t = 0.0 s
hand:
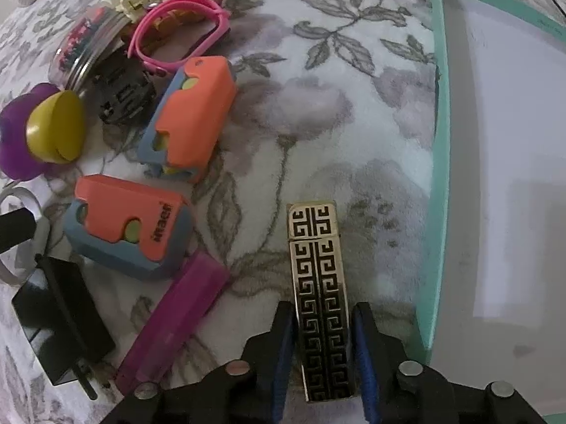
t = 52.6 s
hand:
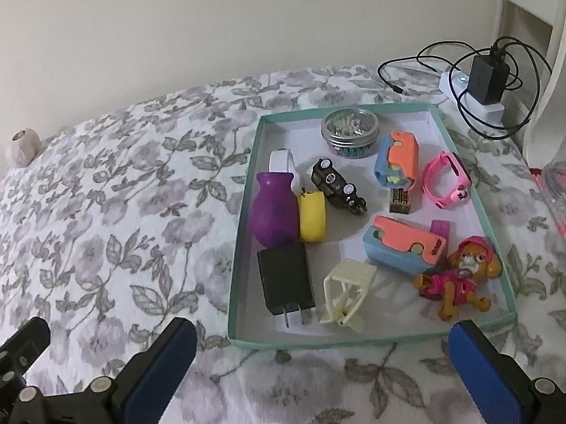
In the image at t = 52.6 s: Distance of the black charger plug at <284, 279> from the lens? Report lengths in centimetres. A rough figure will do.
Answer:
24
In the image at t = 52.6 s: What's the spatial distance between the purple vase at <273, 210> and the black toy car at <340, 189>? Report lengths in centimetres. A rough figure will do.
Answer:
7
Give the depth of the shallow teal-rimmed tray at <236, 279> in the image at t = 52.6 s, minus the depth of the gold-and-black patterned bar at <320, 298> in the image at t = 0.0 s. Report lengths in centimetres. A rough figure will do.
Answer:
14
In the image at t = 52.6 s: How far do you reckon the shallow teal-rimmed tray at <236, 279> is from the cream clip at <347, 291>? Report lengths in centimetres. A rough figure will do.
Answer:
10
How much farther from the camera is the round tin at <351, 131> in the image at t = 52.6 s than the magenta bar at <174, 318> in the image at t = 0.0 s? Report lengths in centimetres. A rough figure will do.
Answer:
23
